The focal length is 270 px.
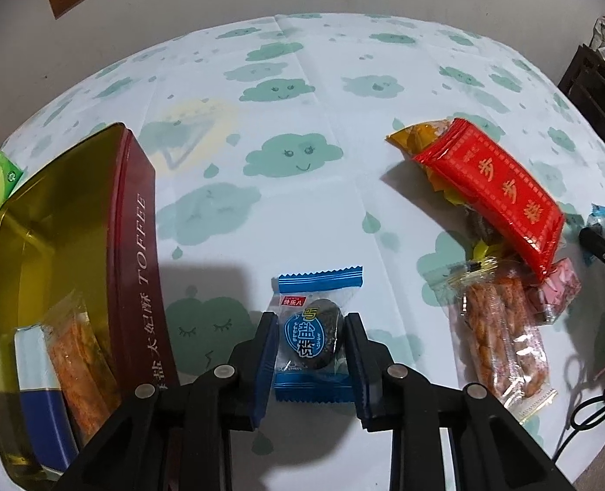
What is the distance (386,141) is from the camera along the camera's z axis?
0.617 ft

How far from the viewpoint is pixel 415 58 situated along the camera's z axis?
262 millimetres

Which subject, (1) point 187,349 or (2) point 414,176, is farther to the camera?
(2) point 414,176

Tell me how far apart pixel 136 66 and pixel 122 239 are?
374 millimetres

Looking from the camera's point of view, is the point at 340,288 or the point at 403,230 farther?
the point at 403,230

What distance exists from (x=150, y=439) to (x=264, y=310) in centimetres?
9.4

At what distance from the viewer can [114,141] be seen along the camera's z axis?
0.143 metres

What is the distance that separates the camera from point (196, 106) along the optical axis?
0.217 meters

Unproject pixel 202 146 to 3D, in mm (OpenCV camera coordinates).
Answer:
(-78, -78, 191)

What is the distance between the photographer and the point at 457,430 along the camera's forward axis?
5.5 cm

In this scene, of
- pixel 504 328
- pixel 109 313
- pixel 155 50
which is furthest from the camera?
pixel 155 50

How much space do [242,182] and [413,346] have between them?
14.4cm

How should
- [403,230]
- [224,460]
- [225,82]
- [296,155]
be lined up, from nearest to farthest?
[224,460]
[403,230]
[296,155]
[225,82]

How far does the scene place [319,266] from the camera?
0.482ft

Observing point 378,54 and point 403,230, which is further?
point 378,54

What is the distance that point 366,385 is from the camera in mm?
70

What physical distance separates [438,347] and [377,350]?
6.2cm

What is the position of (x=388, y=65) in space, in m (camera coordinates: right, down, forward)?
(0.096, -0.207, 0.246)

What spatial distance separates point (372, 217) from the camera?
15.9cm

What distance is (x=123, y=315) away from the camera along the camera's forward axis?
93 millimetres

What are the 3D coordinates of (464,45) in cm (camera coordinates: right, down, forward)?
(28.5, -36.4, 31.4)

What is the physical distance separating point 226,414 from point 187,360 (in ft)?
0.253

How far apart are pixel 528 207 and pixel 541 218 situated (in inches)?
0.46
